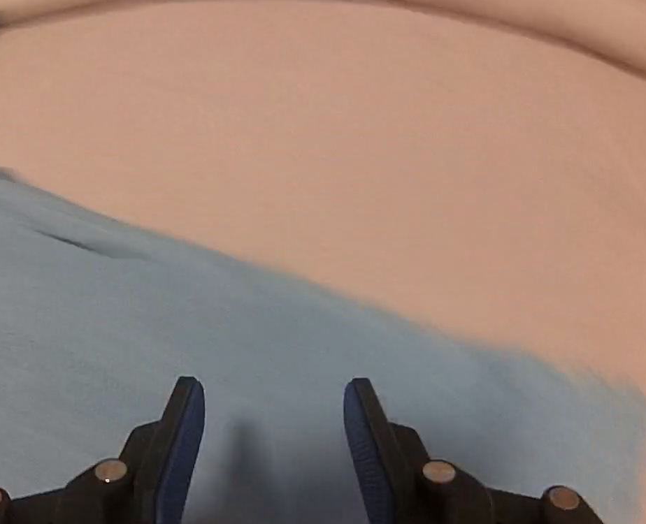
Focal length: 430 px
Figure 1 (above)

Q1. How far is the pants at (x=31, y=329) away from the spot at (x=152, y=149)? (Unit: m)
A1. 0.156 m

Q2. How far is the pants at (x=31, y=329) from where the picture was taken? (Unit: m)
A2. 0.203 m

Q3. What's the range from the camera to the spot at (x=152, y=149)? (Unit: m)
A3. 0.291 m

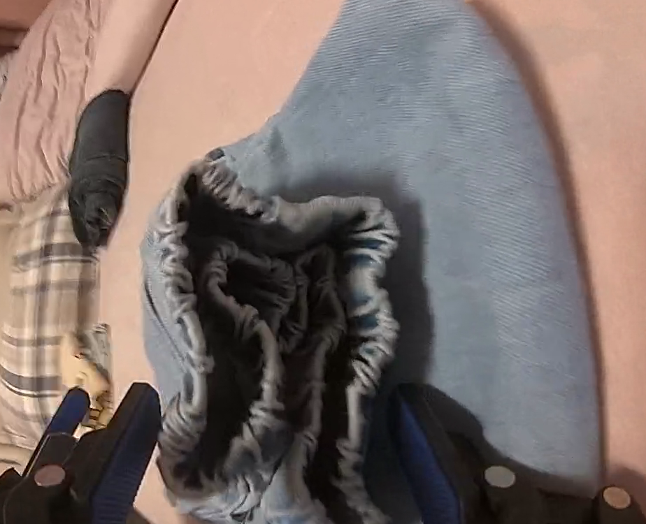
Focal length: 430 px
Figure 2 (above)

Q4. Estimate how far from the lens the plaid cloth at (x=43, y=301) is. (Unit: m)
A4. 0.669 m

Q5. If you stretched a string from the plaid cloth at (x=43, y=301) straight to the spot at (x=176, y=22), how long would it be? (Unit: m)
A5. 0.545 m

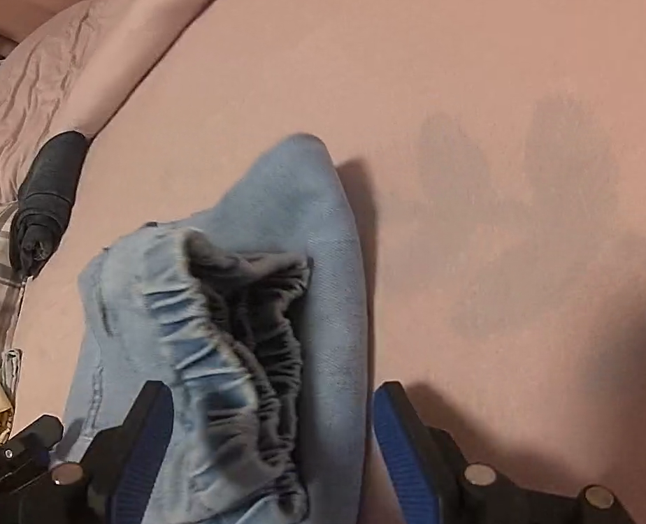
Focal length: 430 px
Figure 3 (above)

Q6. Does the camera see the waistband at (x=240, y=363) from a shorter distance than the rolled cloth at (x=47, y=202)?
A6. yes

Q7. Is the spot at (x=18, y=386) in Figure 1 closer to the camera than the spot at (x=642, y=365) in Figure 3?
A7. no

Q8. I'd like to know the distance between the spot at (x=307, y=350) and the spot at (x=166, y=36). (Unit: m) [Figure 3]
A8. 0.492 m

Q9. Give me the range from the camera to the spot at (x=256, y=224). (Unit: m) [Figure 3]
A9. 0.175 m

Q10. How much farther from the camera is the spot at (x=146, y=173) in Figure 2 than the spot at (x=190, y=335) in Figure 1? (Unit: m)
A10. 0.289 m

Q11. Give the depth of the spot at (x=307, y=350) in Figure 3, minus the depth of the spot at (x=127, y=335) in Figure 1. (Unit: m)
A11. -0.052 m

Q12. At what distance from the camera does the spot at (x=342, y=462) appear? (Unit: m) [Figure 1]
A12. 0.170 m

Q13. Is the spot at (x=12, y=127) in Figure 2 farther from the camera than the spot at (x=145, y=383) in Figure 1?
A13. yes

